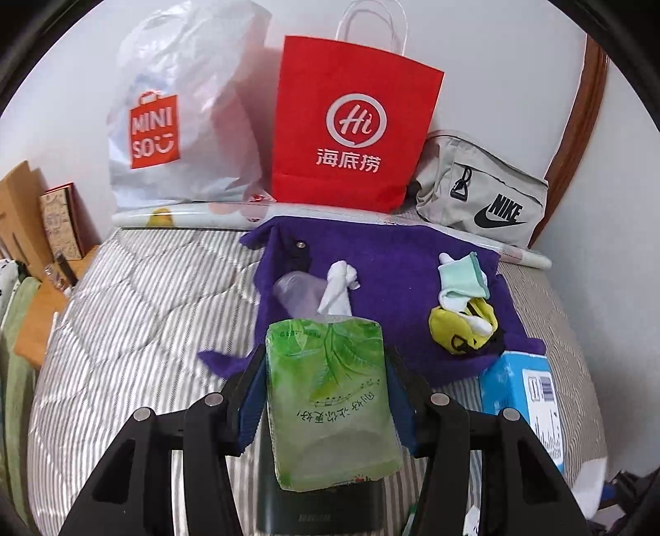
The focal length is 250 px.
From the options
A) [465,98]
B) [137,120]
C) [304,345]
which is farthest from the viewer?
[465,98]

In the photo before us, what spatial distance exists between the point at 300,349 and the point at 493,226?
1.505 feet

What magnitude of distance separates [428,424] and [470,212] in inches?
16.78

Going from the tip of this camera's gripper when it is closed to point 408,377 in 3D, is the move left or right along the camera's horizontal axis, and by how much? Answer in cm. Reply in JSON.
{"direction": "right", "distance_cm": 3.2}

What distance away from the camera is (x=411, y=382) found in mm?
87

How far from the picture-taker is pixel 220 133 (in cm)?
25.6

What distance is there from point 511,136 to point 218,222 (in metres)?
0.66

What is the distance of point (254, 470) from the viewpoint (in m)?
0.16

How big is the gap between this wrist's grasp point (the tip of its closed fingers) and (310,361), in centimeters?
3.0

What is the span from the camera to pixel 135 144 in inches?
8.85

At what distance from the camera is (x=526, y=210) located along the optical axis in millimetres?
380

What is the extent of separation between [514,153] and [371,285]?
0.54 metres

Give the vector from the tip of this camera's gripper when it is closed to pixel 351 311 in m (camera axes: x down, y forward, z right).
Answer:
(-0.008, 0.131, 0.027)

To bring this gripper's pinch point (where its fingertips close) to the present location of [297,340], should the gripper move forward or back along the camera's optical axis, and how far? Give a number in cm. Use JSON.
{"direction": "back", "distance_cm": 2.5}

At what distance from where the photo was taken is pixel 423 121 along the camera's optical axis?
0.981 feet

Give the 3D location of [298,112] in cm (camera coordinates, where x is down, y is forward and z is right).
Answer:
(-23.8, 28.7, -3.7)

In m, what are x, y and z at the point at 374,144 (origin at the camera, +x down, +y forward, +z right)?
(-0.210, 0.329, 0.072)

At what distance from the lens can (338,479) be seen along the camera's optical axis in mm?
82

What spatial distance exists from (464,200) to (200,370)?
17.94 inches

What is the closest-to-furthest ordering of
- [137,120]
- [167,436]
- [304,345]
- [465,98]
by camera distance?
[167,436] → [304,345] → [137,120] → [465,98]

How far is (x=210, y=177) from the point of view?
0.30m

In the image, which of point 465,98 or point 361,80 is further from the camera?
point 465,98

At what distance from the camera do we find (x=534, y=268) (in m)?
0.45

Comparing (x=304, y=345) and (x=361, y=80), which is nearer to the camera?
(x=304, y=345)

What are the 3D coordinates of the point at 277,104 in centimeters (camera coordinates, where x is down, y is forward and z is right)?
(-24.8, 27.5, -6.6)

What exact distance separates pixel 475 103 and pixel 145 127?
0.59 m
